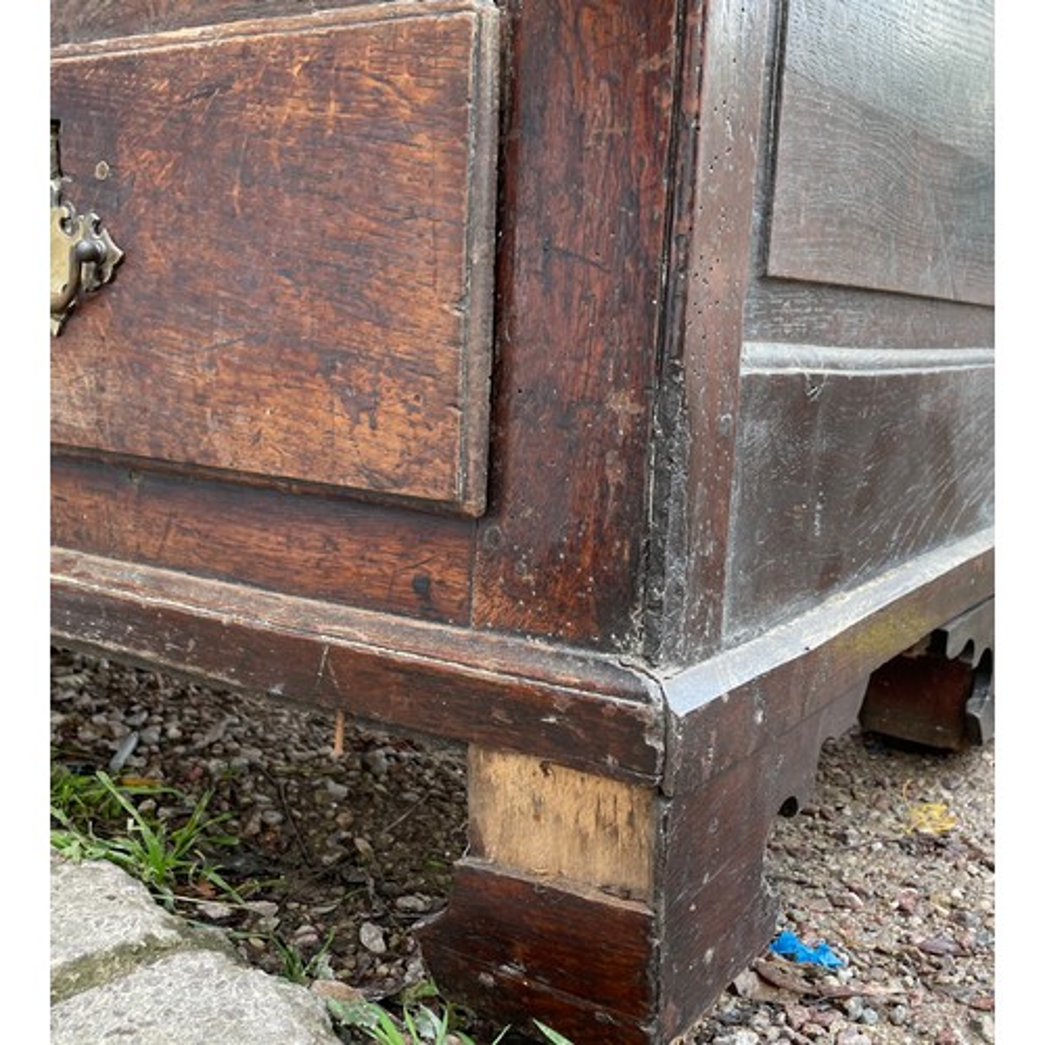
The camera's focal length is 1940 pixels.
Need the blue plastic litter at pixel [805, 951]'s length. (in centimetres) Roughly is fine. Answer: around 4 cm
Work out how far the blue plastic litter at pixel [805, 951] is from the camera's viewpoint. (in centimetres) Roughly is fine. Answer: Estimated at 112 cm.
